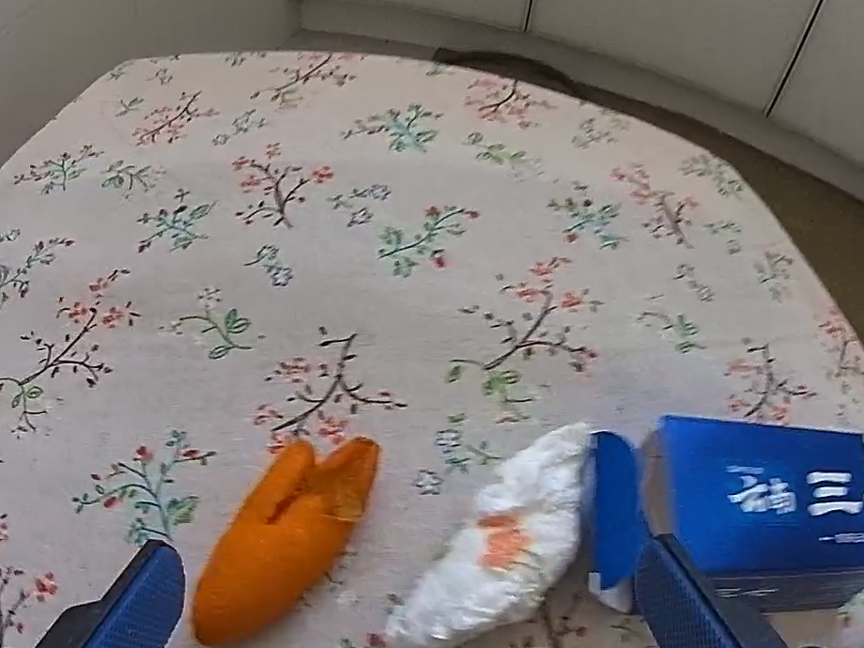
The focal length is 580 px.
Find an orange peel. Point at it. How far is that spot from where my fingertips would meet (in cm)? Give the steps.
Where the fingertips would meet: pixel (414, 547), depth ~ 12.9 cm
Orange peel: pixel (283, 546), depth ~ 16.9 cm
Forward = object depth - fingertip depth = 16.9 - 12.9 = 4.0 cm
Right of the fingertips ~ -4.0 cm
Down from the fingertips ~ 1.2 cm
Total distance = sqrt(forward**2 + right**2 + down**2) = sqrt(4.0**2 + (-4.0)**2 + 1.2**2) = 5.8 cm
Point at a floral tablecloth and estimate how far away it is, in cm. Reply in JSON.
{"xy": [253, 217], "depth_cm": 25.3}
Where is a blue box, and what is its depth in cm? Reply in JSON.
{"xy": [768, 509], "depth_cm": 16.2}
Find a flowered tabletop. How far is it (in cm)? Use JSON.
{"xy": [326, 217], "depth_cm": 25.4}
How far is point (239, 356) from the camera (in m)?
0.223
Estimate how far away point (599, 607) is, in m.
0.183
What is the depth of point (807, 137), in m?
0.708
